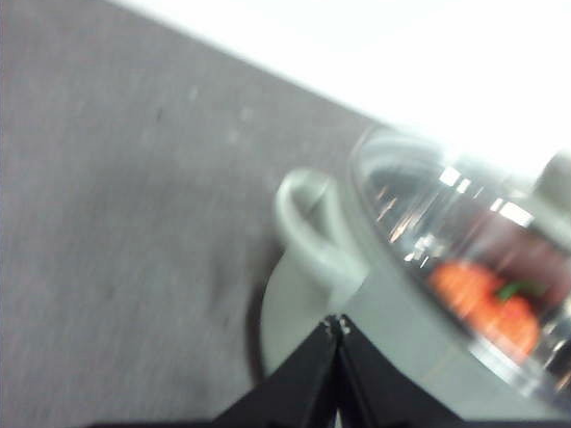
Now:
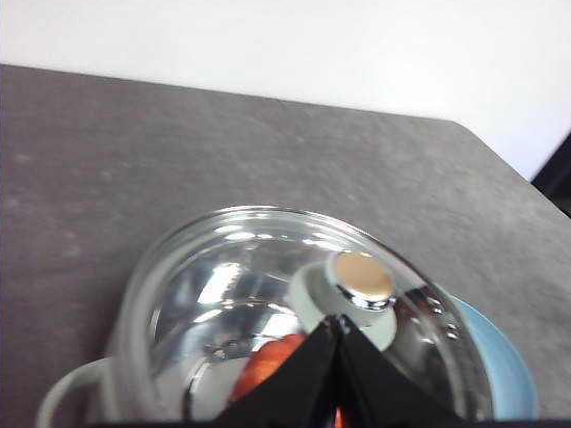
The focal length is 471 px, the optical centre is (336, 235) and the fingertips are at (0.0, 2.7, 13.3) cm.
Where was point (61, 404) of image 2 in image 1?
[297, 190]
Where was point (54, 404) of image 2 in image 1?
[290, 191]
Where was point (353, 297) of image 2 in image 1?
out of view
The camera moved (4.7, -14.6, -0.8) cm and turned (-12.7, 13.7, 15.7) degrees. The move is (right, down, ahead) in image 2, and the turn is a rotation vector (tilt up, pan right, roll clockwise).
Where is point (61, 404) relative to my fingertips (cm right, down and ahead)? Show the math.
Same point in image 1: (297, 190)
Lens distortion: small
With the camera's turn undone = (297, 190) rotated by (12.7, -13.7, -15.7) degrees = (148, 106)
Shift in y = 106 - 404 = -298 px
Pixels from centre = 106 - 235 = -129 px
Depth = (focal length · move down - pixels from centre · move ahead) / shift = (471 · (-14.6) - (-129) · (-0.8)) / (-298) = (-6876.6 - 103.2) / (-298) = -6979.8 / (-298) = 23.4 cm
Right of the camera ≈ -13.5 cm
Down from the camera ≈ 8.4 cm
Offset = (right, down, depth) - fingertips = (-13.5, 8.4, 23.4) - (0.0, 2.7, 13.3) = (-13.5, 5.7, 10.1) cm
Between the fingers? no
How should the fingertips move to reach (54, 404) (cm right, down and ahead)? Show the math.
Same point in image 1: (290, 191)
Lens distortion: small
With the camera's turn undone = (290, 191) rotated by (12.7, -13.7, -15.7) degrees = (141, 109)
Shift in y = 109 - 404 = -295 px
Pixels from centre = 109 - 235 = -126 px
Depth = (focal length · move down - pixels from centre · move ahead) / shift = (471 · (-14.6) - (-126) · (-0.8)) / (-295) = (-6876.6 - 100.8) / (-295) = -6977.4 / (-295) = 23.7 cm
Right of the camera = (x - centre x) · depth / focal length = (54 - 336) · 23.7 / 471 = -14.2 cm
Down from the camera = (y - centre y) · depth / focal length = (404 - 235) · 23.7 / 471 = 8.5 cm
Offset = (right, down, depth) - fingertips = (-14.2, 8.5, 23.7) - (0.0, 2.7, 13.3) = (-14.2, 5.8, 10.4) cm
Between the fingers? no
